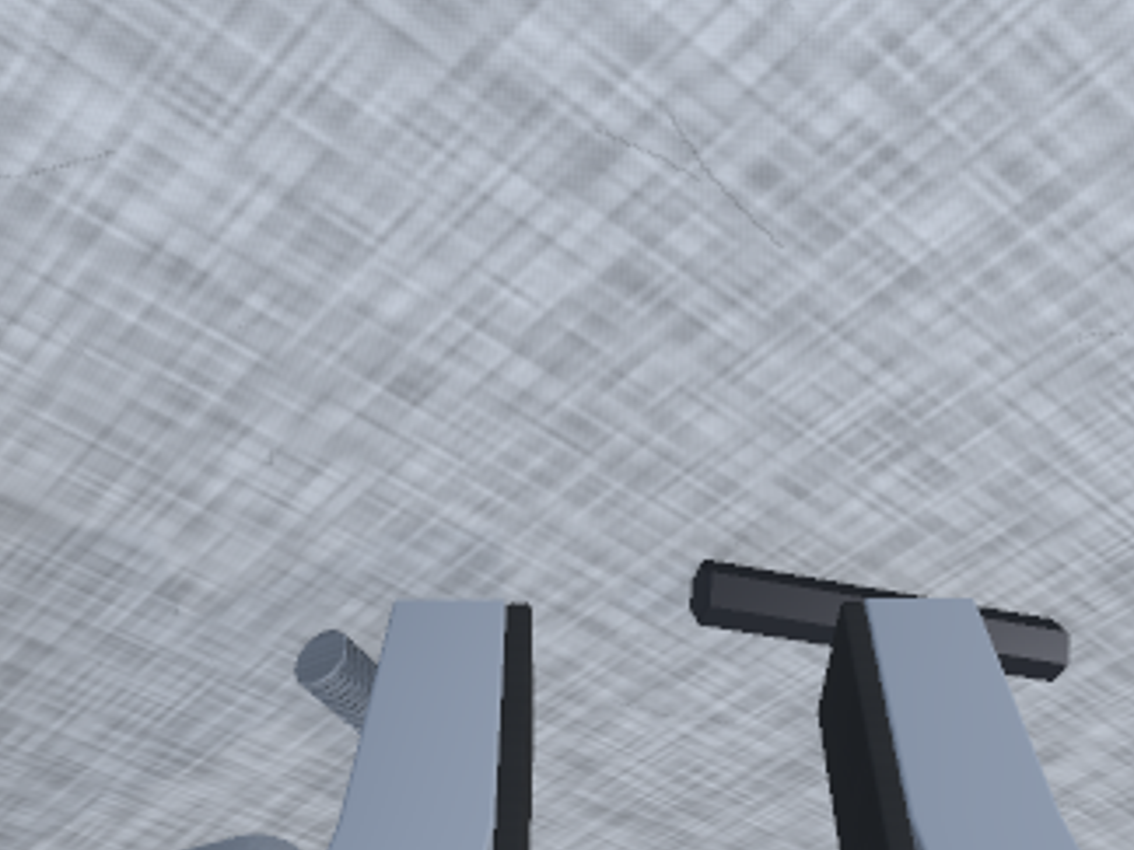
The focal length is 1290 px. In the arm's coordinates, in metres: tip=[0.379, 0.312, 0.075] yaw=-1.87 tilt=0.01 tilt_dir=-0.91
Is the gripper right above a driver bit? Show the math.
Driver bit: pixel (820, 599)
Where the gripper would land: (661, 417)
Gap right in the picture: about 0.020 m
Gap up in the picture: about -0.028 m
Picture right, in the arm's axes = (cos(yaw), sin(yaw)) = (cos(-1.87), sin(-1.87)) = (-0.295, -0.956)
Picture up, in the arm's axes = (-sin(yaw), cos(yaw)) = (0.956, -0.295)
Move = gap right * picture right + gap up * picture up = 0.020 * (-0.295, -0.956) + (-0.028) * (0.956, -0.295) = (-0.033, -0.011) m
Goal = tip + move = (0.379, 0.312) + (-0.033, -0.011) = (0.346, 0.301) m
Length of the move = sqrt((-0.033)^2 + (-0.011)^2) = 0.035 m
Lined up (within 0.02 m)? 0.035 >= 0.02, so no
